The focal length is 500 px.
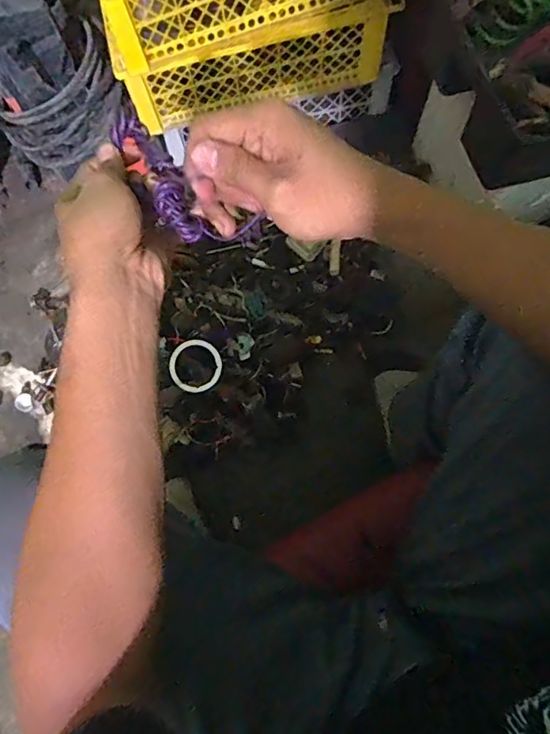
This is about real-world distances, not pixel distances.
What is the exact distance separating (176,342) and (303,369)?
0.696 feet

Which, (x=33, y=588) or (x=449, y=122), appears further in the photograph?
(x=449, y=122)

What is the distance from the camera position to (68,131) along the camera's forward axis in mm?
836

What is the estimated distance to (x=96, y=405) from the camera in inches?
11.55

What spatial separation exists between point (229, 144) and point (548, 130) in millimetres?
457

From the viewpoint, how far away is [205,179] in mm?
309

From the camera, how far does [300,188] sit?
29.2cm

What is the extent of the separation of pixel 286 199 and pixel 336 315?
22.39 inches

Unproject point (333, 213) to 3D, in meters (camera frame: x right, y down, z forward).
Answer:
(0.035, -0.092, 0.304)

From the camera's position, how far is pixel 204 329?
2.679 ft

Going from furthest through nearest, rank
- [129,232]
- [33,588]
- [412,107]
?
[412,107] > [129,232] > [33,588]

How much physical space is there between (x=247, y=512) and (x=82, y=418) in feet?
1.833

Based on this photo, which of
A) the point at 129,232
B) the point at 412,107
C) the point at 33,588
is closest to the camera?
the point at 33,588

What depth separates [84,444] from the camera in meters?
0.291

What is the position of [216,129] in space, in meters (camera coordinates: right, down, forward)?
(-0.035, -0.140, 0.298)

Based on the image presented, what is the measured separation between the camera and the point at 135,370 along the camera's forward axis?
1.015 ft

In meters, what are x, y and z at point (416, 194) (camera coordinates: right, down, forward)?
(0.085, -0.103, 0.301)

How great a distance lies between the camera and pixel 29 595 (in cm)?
28.3

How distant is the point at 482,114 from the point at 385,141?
0.403 metres

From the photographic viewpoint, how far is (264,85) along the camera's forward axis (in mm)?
839

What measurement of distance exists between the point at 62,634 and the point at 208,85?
80.3 centimetres

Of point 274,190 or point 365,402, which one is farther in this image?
point 365,402
